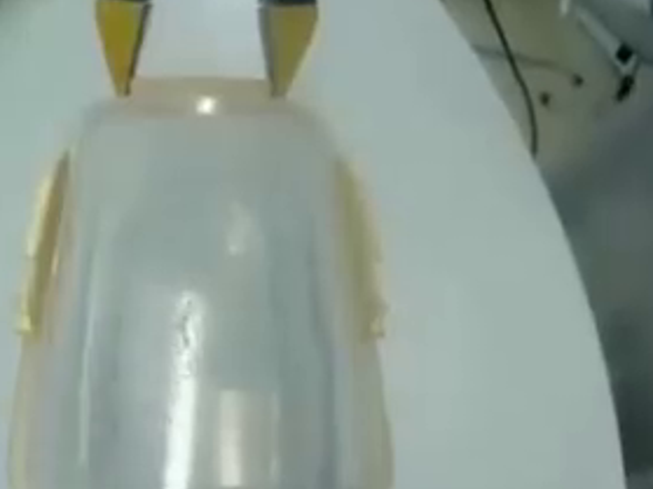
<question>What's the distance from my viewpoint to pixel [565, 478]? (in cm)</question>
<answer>22.7 cm.</answer>
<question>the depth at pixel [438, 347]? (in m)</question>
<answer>0.260 m.</answer>
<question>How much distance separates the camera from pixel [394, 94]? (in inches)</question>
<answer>15.3 in.</answer>
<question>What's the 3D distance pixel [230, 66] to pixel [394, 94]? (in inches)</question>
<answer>5.2 in.</answer>
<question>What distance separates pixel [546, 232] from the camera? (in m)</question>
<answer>0.326 m.</answer>
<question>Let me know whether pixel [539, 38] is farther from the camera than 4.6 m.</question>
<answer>No.</answer>
